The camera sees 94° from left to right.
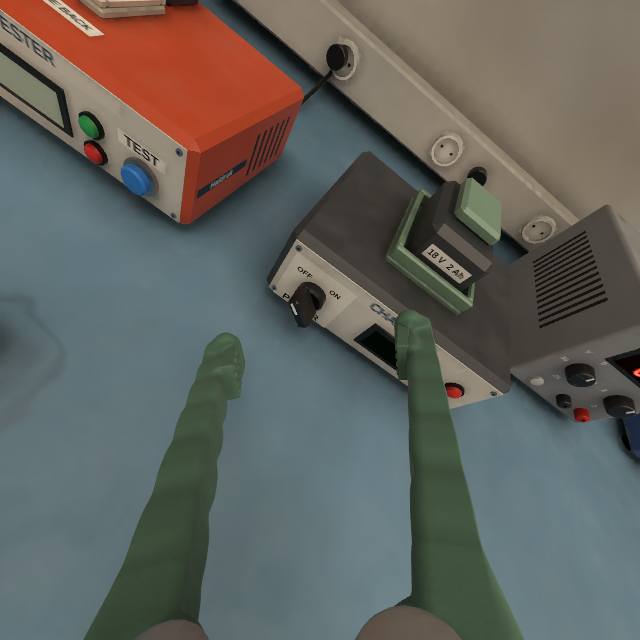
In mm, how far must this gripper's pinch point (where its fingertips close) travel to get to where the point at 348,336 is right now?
100

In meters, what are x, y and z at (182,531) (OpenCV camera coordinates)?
(-0.029, 0.045, 0.063)

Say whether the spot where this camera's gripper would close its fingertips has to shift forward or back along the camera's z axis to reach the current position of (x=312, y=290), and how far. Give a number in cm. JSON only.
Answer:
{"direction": "forward", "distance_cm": 6.0}

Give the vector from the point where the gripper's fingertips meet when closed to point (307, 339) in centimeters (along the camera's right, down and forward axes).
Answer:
(-1.0, 0.6, 10.3)

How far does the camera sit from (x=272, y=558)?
0.189 metres

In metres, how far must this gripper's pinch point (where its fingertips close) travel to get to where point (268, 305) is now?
0.114

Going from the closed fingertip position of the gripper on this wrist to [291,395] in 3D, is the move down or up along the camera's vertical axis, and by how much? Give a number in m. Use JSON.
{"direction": "down", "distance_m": 0.050}

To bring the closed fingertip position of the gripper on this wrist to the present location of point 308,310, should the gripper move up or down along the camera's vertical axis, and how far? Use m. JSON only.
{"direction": "up", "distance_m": 0.020}

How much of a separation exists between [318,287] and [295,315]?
2.9 cm

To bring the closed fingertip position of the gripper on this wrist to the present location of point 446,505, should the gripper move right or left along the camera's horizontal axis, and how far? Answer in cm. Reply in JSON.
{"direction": "right", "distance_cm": 2.7}

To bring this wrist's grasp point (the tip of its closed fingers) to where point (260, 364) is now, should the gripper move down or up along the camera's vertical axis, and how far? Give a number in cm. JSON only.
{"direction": "down", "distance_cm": 2.4}

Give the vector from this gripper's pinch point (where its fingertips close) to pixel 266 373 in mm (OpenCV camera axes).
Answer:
(-43, 31, 70)

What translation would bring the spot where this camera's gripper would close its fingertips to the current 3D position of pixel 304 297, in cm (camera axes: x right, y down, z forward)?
(-1.1, -3.0, 5.4)

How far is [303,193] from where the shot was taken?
0.372 m

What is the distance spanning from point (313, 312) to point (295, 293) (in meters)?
0.025

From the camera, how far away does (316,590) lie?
7.56 inches

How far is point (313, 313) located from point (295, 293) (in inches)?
0.99

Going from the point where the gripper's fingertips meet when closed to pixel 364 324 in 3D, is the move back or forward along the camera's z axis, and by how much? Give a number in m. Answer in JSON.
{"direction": "forward", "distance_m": 0.077}

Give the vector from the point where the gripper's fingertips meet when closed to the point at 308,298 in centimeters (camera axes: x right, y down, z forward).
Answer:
(-0.8, -2.9, 6.0)

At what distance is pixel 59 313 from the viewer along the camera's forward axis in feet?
0.645
